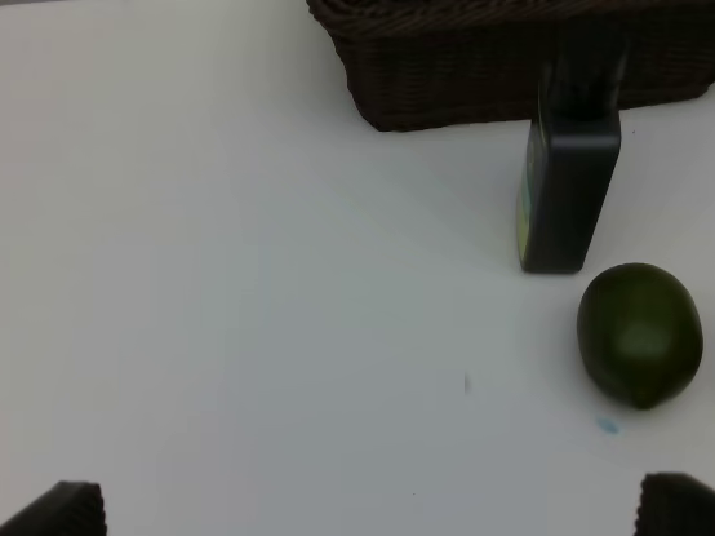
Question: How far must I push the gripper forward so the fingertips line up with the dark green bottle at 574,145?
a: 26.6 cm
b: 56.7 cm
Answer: a

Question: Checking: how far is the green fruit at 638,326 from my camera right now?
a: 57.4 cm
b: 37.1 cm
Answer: b

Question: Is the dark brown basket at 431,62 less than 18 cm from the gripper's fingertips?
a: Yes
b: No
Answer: b

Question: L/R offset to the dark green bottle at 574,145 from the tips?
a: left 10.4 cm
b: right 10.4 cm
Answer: b

